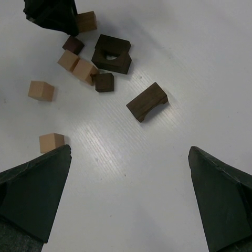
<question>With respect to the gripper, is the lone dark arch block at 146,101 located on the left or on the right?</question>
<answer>right</answer>
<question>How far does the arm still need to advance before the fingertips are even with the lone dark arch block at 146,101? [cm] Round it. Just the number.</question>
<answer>15</answer>
